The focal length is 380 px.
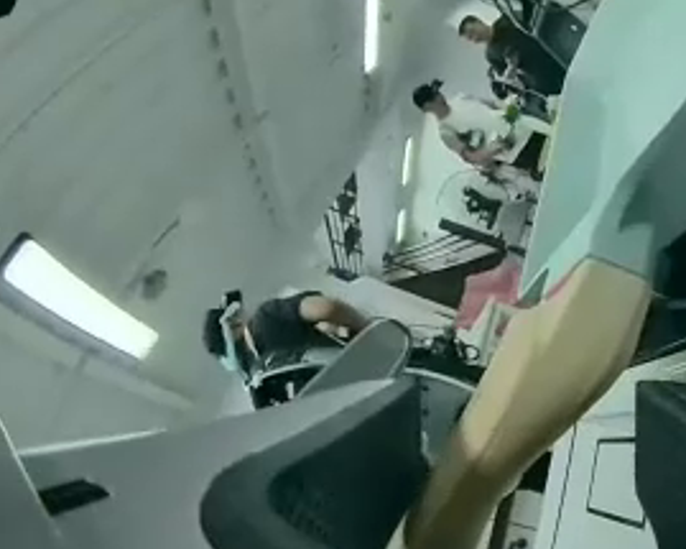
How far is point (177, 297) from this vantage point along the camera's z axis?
3.434 m

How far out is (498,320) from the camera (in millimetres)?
1932

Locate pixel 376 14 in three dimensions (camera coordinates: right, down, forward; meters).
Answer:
(0.135, -2.314, 3.080)

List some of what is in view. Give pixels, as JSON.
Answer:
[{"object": "handle", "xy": [488, 425]}]

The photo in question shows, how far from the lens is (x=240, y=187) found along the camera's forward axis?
11.859ft

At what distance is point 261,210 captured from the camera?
13.479 ft

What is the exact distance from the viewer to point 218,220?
3.537 m

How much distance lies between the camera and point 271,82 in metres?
3.216

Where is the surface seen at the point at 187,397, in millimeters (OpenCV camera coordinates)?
(-1500, 1156, 3923)

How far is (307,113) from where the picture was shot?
3.950 meters

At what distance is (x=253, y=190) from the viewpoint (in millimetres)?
3805
